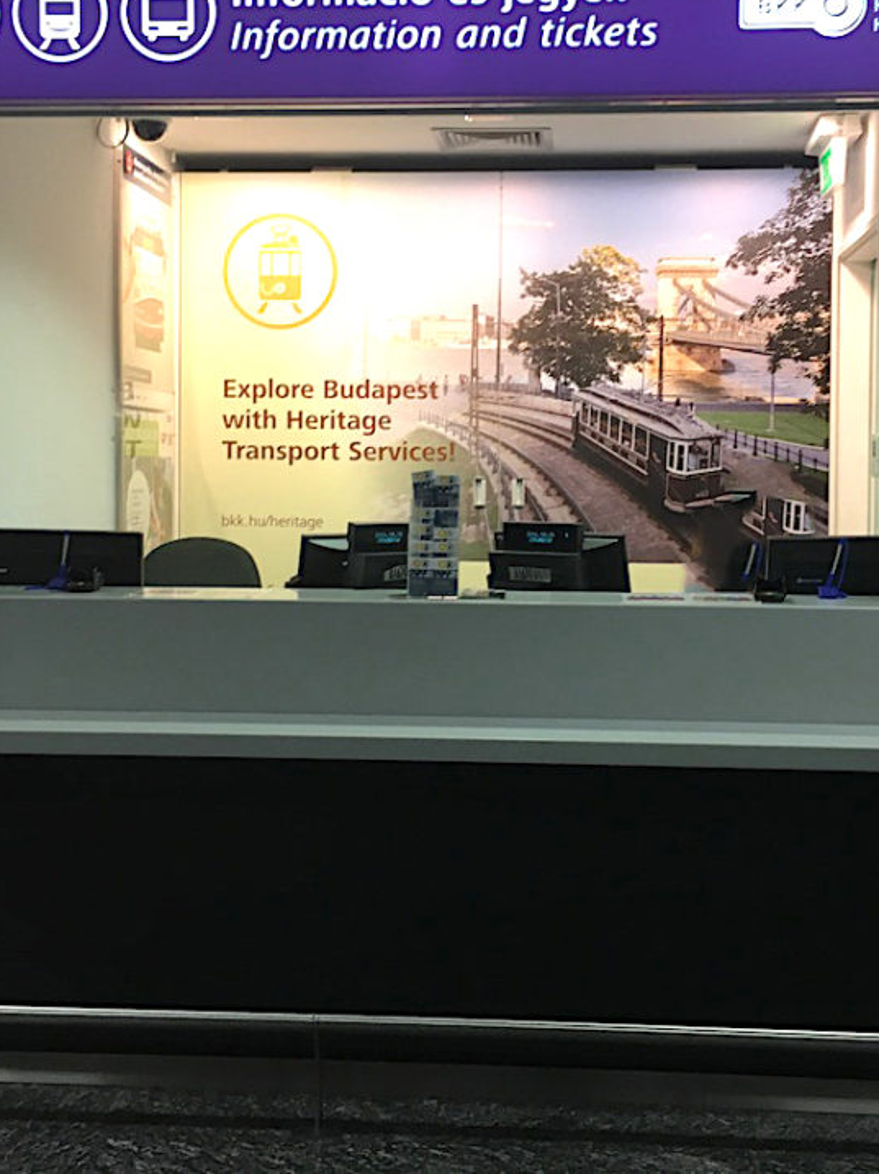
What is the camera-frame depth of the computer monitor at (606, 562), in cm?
363.3
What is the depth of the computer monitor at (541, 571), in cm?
338.5
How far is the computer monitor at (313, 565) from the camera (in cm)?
368.8
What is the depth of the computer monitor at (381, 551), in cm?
346.1
